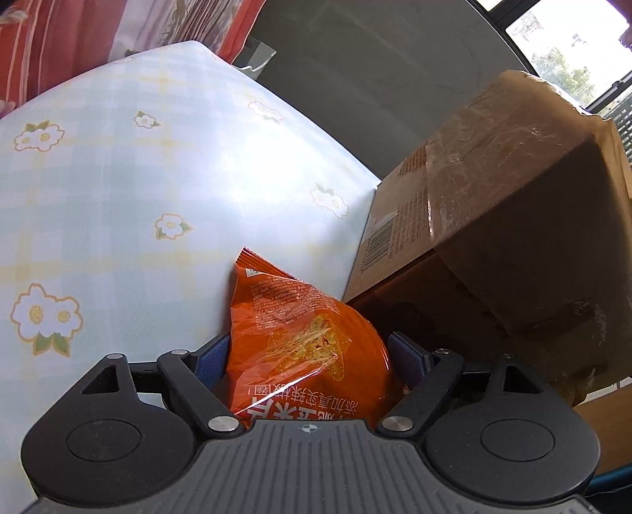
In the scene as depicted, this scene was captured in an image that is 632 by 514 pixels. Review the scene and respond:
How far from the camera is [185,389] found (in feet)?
0.24

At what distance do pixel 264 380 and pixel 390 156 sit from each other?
149.4 centimetres

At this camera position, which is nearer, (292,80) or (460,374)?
(460,374)

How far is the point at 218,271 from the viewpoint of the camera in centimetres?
18.8

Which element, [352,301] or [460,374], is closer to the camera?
[460,374]

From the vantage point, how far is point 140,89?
21.6 cm

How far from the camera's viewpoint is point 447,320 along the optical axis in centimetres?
19.4

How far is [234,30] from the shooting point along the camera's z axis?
433mm

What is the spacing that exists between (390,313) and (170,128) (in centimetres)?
23.7

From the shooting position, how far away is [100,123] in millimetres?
175

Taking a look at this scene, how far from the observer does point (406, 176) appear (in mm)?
281

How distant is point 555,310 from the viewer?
0.486 ft

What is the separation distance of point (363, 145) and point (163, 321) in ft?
4.70

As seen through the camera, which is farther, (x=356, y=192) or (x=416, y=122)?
(x=416, y=122)

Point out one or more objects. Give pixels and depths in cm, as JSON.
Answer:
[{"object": "brown taped cardboard box", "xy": [494, 206], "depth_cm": 13.1}, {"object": "glossy orange foil snack packet", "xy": [300, 348], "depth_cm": 12.0}]

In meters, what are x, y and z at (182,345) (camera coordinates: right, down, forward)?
(-0.072, 0.042, 0.153)

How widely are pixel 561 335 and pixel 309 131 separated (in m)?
0.34

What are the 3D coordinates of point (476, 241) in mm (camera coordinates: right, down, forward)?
(92, -16, 145)
